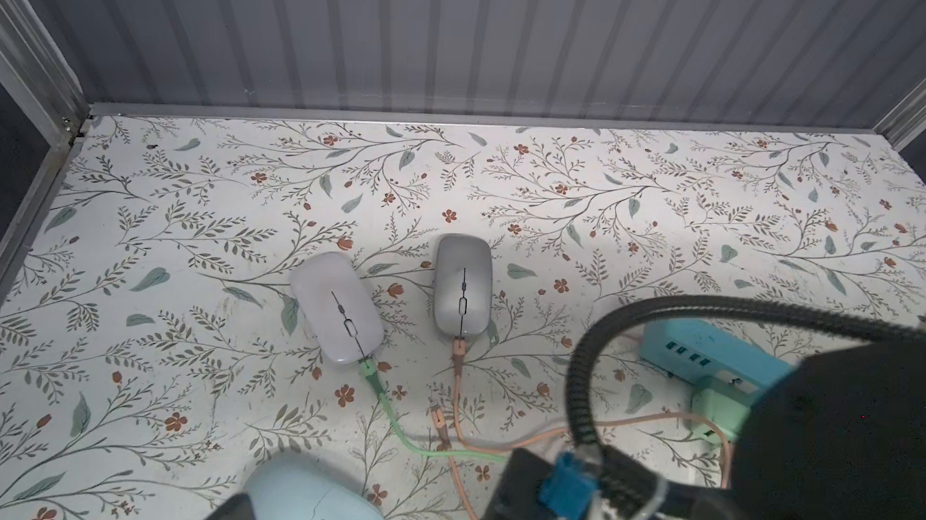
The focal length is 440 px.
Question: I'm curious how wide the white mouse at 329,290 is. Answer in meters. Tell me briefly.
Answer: roughly 0.054 m

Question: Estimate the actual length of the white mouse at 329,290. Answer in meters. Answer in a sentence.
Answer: It measures roughly 0.104 m.

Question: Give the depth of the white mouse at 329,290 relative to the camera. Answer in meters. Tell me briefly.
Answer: 0.394 m or so.

